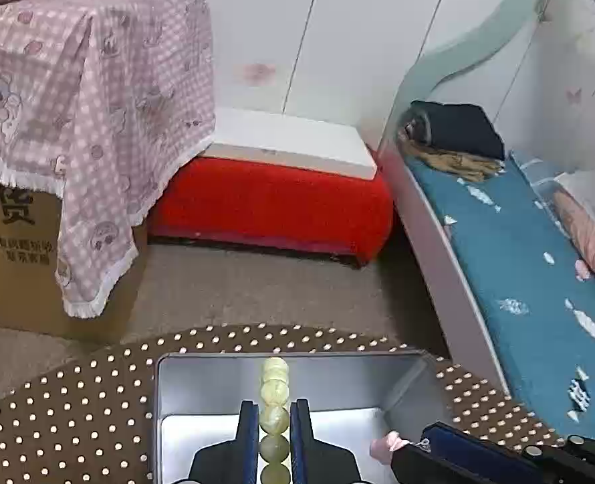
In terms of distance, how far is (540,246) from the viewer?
43.84 inches

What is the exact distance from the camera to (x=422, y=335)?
1.31 metres

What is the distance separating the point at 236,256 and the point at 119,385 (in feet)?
3.85

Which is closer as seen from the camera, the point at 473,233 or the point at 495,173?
the point at 473,233

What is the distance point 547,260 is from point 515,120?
2.319 feet

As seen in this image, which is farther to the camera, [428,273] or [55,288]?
[428,273]

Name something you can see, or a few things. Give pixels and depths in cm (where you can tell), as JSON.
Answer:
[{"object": "pale yellow-green bead bracelet", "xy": [276, 450]}, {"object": "open grey metal box", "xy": [202, 383], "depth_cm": 19.8}, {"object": "pink cloth", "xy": [55, 82], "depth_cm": 54.7}]

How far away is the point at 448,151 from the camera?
1.27 meters

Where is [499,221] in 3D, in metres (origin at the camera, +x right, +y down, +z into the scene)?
(0.606, -0.078, 1.144)

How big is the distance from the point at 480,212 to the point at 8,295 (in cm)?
134.3

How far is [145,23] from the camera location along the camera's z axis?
71.9 centimetres

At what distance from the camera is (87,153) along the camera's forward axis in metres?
0.60

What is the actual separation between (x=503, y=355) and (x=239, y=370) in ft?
2.40

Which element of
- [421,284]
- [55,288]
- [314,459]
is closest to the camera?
[314,459]

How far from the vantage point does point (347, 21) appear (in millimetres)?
1253

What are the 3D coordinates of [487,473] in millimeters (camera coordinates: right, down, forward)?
(76, 87, 131)

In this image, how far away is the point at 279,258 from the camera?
143.4 centimetres

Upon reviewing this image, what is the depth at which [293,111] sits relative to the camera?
57.50 inches
